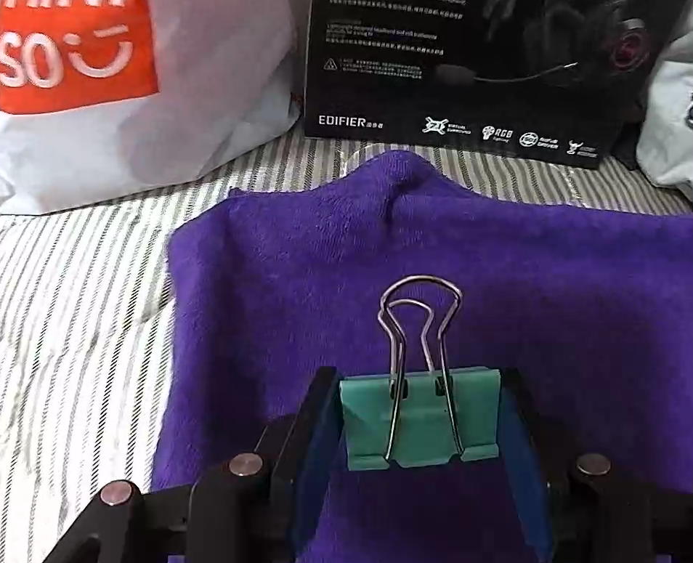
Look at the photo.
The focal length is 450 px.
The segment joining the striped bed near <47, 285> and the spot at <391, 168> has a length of 188 millimeters.
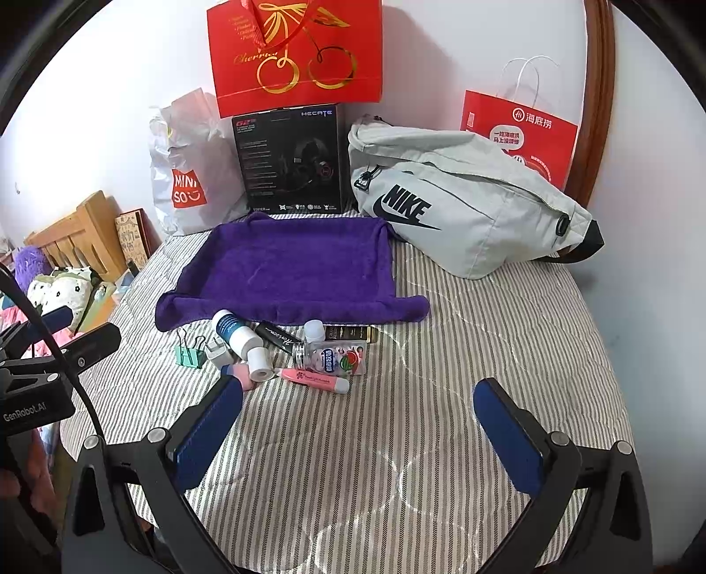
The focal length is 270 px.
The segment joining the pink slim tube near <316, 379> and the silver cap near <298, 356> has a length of 33 millimeters.
